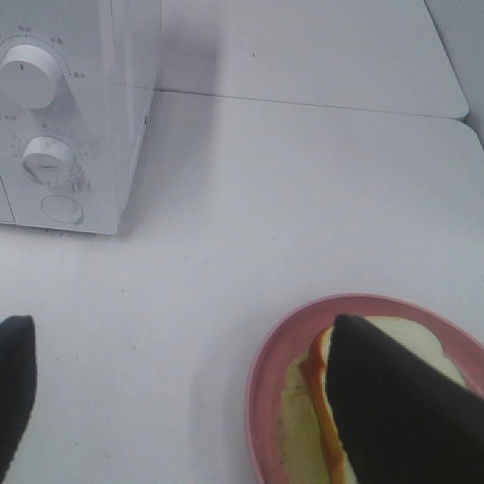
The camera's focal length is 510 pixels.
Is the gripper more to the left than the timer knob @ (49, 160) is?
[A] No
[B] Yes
[A]
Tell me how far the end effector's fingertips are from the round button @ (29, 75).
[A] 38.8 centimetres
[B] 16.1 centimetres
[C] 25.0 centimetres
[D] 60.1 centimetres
[C]
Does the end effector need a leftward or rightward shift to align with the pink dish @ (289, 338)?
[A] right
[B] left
[A]
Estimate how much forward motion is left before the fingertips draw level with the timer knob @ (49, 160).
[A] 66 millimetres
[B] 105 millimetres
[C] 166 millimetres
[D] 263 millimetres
[D]
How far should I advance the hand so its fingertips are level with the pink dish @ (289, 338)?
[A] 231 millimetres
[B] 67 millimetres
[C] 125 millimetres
[A]
